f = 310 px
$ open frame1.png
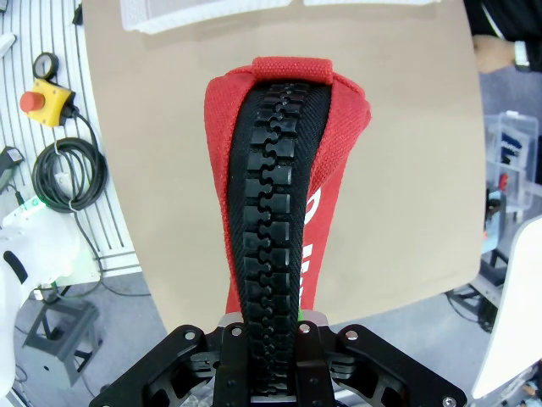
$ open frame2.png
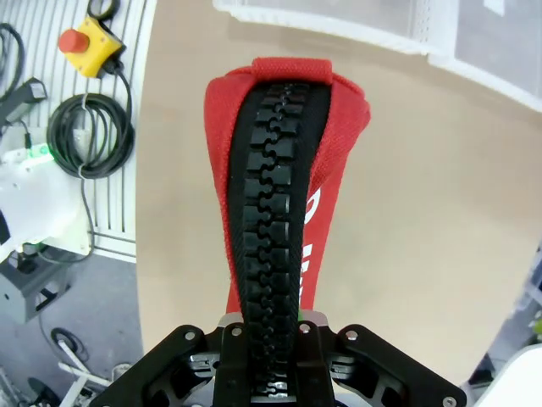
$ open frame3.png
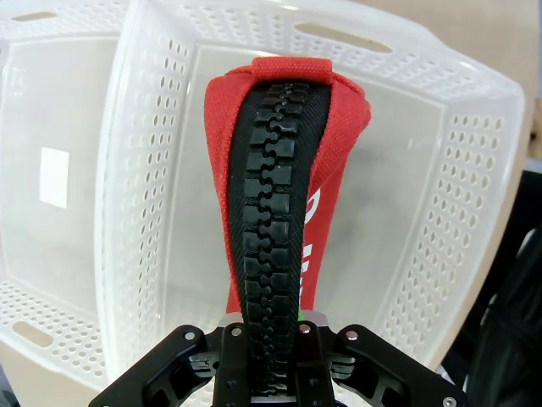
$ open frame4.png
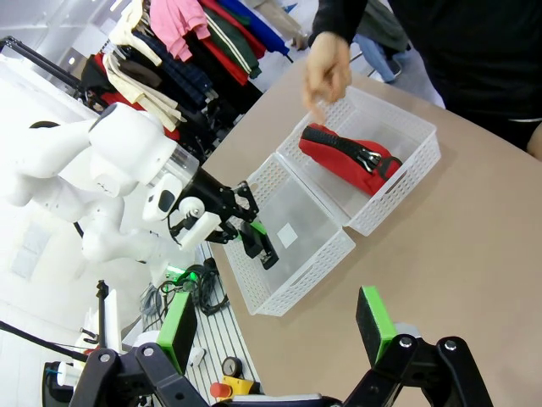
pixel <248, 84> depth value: 199 cm
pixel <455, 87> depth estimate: 50 cm
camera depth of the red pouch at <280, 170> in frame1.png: 8 cm
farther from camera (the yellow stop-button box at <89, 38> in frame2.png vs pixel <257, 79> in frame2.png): the yellow stop-button box at <89, 38> in frame2.png
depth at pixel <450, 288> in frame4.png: 37 cm
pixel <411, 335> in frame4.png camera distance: 10 cm
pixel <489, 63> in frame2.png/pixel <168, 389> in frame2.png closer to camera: pixel <168, 389> in frame2.png
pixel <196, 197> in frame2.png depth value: 35 cm
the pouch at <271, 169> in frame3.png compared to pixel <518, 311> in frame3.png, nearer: the pouch at <271, 169> in frame3.png
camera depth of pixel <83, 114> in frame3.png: 21 cm
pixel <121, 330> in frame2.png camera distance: 151 cm
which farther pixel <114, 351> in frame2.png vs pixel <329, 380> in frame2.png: pixel <114, 351> in frame2.png
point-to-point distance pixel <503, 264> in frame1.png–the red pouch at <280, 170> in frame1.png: 182 cm
